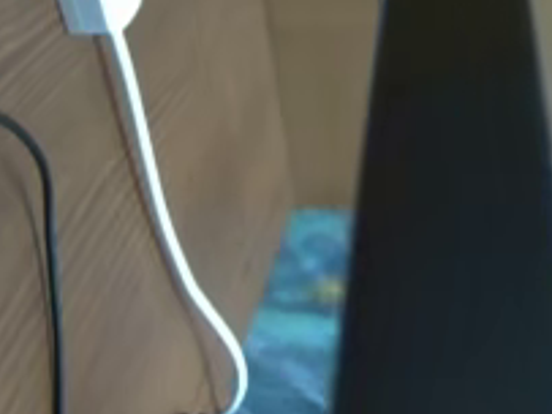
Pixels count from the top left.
Straight-line distance, the spot at (88, 268) to the spot at (292, 328)?
(a) 62.4 cm (b) 108.5 cm
=> (a) 62.4 cm
Not the pixel distance, the real one: how far is the spot at (319, 47) from the spot at (123, 50)?
(a) 3.9 cm (b) 18.6 cm (c) 8.6 cm (d) 40.4 cm
=> (d) 40.4 cm
How far is the spot at (319, 47) beyond the spot at (422, 175) as seen from the camera?
(a) 176.2 cm (b) 85.0 cm (c) 365.0 cm (d) 756.3 cm
=> (b) 85.0 cm
Could you check if the spot at (123, 50) is closer to the camera than 29 cm?
(a) Yes (b) No
=> (b) No
Using depth, how far is the spot at (161, 322) from the spot at (324, 170)?
(a) 20.0 cm (b) 41.5 cm
=> (b) 41.5 cm
At what distance from the camera does the spot at (292, 328) appear?
(a) 112.9 cm (b) 240.4 cm
=> (a) 112.9 cm
Which one is closer to the lens, the spot at (324, 170) or the spot at (161, 322), in this image?
(a) the spot at (324, 170) (b) the spot at (161, 322)
=> (b) the spot at (161, 322)
Along the viewing direction, how far away is the spot at (88, 268)?
(a) 52.8 cm (b) 28.2 cm (c) 99.1 cm
=> (a) 52.8 cm
